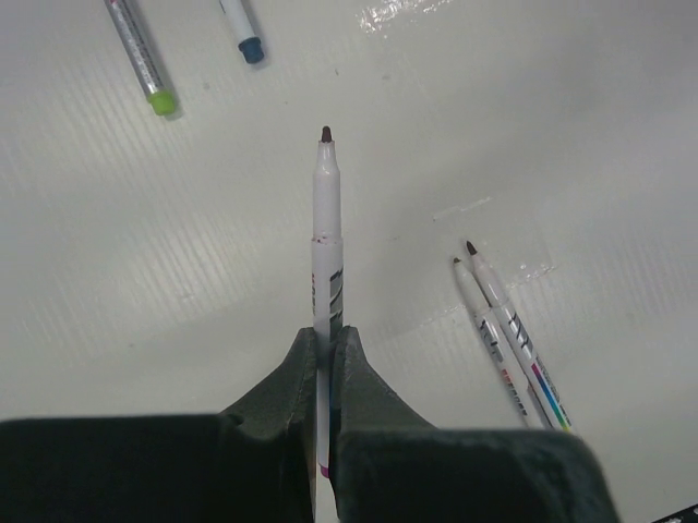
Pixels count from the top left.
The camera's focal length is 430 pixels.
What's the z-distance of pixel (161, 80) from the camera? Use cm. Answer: It's 19.3 cm away.
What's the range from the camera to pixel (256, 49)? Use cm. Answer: I'd estimate 18.8 cm.
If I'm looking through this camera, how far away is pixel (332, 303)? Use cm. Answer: I'd say 13.5 cm.
